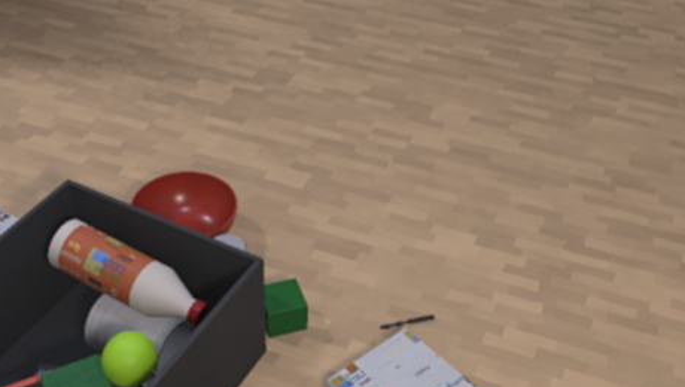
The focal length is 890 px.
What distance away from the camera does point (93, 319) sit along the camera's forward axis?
108.6 centimetres

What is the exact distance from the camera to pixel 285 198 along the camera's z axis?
1.402 meters

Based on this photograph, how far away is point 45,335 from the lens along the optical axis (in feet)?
3.813

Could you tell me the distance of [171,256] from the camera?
112.9cm

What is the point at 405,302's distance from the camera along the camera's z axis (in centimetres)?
124.1

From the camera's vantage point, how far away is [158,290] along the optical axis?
1040 millimetres

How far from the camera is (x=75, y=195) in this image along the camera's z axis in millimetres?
1154

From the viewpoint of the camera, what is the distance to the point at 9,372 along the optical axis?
1112 mm

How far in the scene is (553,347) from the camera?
1190 mm
